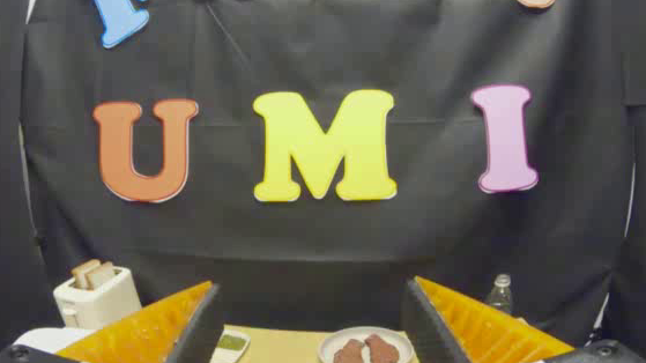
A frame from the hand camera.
I'd like the distance from the camera to point [558, 28]. Measure in centimetres. Tell me briefly. Maybe 85.0 cm.
Give me the range from the camera to the plate located at [365, 353]. Measure in centimetres. Tell me briefly. The depth is 73.5 cm.
Looking at this photo, what's the depth of point [19, 109]? Measure in centimetres. Tell me briefly. 74.0 cm or so.
What's the spatial distance between point [371, 341] and point [364, 61]? Measure in centimetres. Tell me briefly. 78.2 cm or so.
How far from the camera would you say point [229, 217] is? Measure in centimetres. Tell me briefly. Around 92.4 cm.
how far away is point [371, 341] from the camera in this shot
Measure in centimetres. Tell me briefly. Somewhere near 77.4 cm.
